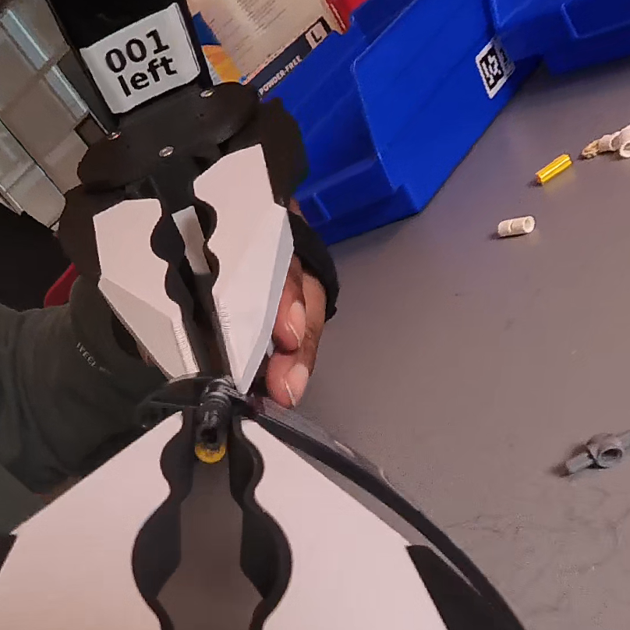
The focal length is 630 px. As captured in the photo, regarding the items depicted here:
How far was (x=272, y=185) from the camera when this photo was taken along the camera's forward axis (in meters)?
0.211

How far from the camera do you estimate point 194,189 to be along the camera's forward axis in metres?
0.222

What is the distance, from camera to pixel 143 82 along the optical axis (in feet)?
0.877

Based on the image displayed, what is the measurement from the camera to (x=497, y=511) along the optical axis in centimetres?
20.8

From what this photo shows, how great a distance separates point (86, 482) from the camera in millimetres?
99

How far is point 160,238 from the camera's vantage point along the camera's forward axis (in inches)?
8.44
